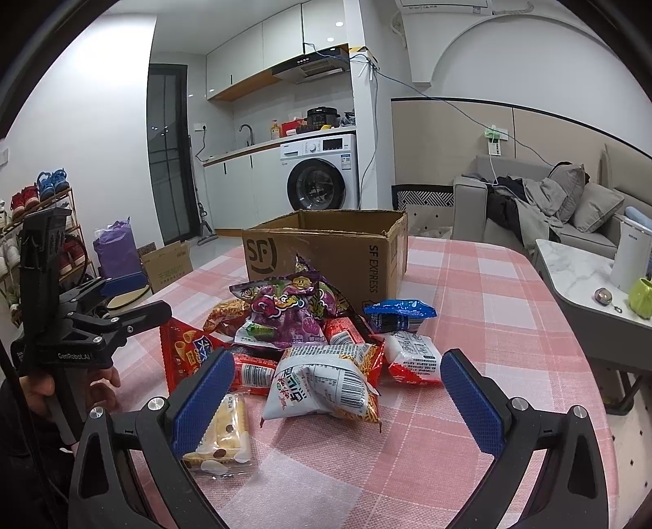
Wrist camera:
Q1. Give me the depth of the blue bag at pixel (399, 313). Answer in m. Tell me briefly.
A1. Approximately 0.24m.

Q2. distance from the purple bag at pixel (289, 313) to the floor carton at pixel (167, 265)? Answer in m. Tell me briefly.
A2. Best guess: 1.68m.

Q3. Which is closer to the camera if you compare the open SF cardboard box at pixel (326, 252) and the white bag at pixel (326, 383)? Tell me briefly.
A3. I'd say the white bag.

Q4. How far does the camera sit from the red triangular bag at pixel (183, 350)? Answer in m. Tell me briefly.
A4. 0.21m, roughly.

